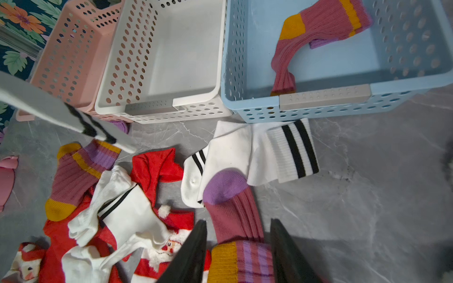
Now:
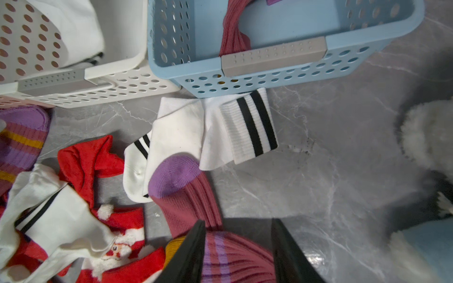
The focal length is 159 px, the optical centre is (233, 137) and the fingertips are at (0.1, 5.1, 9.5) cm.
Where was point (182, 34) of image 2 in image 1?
[239, 72]
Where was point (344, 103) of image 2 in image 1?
[385, 136]
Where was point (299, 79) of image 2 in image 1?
[340, 112]
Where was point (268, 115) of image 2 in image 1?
[311, 142]
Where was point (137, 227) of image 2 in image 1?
[188, 229]
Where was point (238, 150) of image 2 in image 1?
[282, 171]
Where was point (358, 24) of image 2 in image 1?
[398, 68]
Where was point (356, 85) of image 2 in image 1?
[398, 120]
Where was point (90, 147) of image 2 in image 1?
[158, 156]
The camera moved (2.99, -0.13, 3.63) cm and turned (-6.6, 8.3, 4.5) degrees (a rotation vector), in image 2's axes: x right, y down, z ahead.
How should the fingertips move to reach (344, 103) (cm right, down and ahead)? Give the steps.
Match in image 1: (385, 136)
Lens distortion: small
With the camera's turn undone = (385, 136) rotated by (6.6, -8.3, -4.5) degrees = (346, 109)
Disparity in y = 109 - 103 = 6 px, too small to triangulate
Depth ≈ 18.8 cm
Right of the camera ≈ 13.0 cm
Down from the camera ≈ -3.8 cm
Offset = (right, down, depth) - fingertips = (13.0, -3.8, 18.8) - (0.1, 5.1, 9.5) = (12.9, -8.9, 9.3) cm
If I closed now, would that point be between the fingertips? no
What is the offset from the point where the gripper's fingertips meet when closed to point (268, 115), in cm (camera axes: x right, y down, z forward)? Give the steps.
Match in image 1: (311, 142)
Lens distortion: small
With the camera's turn undone = (311, 142) rotated by (6.6, -8.3, -4.5) degrees = (284, 119)
Disparity in x = 284 - 268 = 16 px
Pixels from centre = 284 - 233 = 51 px
Depth = (focal length · move right - pixels from centre · move ahead) / disparity = (159 · 2.99 - 51 · 3.63) / 16 = (475.41 - 185.13) / 16 = 290.28 / 16 = 18.1 cm
Right of the camera = (x - centre x) · depth / focal length = (268 - 233) · 18.1 / 159 = 4.0 cm
Down from the camera = (y - centre y) · depth / focal length = (115 - 137) · 18.1 / 159 = -2.5 cm
Offset = (right, down, depth) - fingertips = (4.0, -2.5, 18.1) - (0.1, 5.1, 9.5) = (3.9, -7.6, 8.6) cm
If I closed now, would that point be between the fingertips? no
